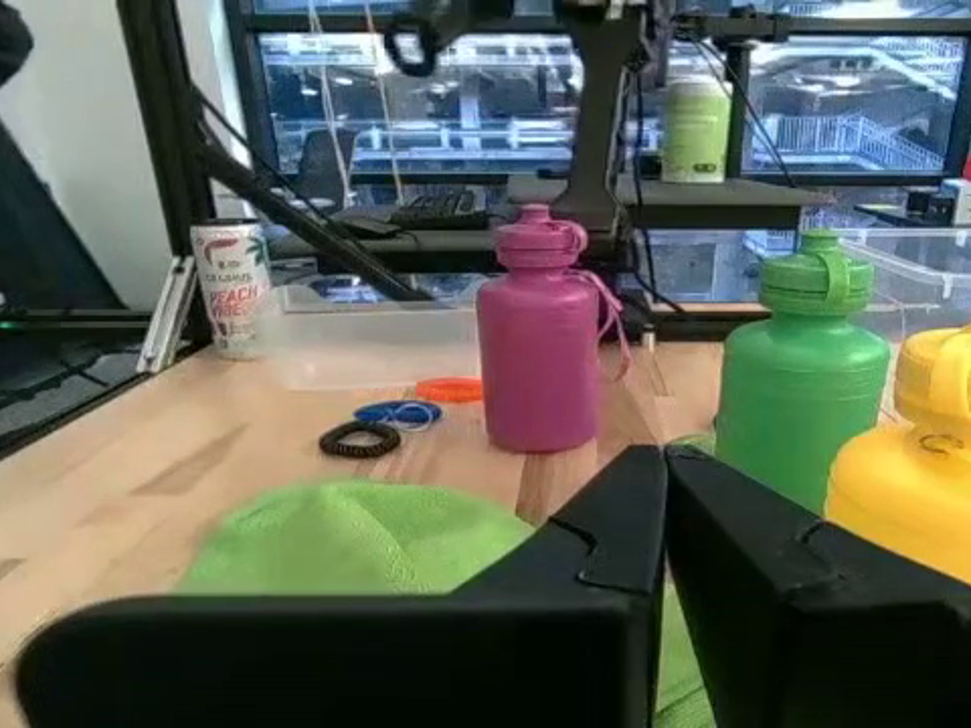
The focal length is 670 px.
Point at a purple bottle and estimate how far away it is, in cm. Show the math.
Pixel: (541, 304)
Edges: (533, 452), (545, 206)
Size in the image = √((545 - 533)² + (452 - 206)²) = 246 px
True size ≈ 16.6 cm
Distance = focal length × true size / size in the image = 670 × 16.6 / 246 = 45.2 cm
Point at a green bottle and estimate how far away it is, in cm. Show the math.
Pixel: (806, 362)
Edges: (736, 330), (878, 399)
Size in the image = √((878 - 736)² + (399 - 330)²) = 158 px
True size ≈ 7.0 cm
Distance = focal length × true size / size in the image = 670 × 7.0 / 158 = 29.7 cm
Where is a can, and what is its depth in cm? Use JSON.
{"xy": [229, 249], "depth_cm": 62.0}
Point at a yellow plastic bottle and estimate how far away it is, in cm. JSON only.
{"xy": [963, 488], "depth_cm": 17.3}
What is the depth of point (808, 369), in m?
0.287
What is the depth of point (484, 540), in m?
0.316
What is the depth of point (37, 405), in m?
0.523
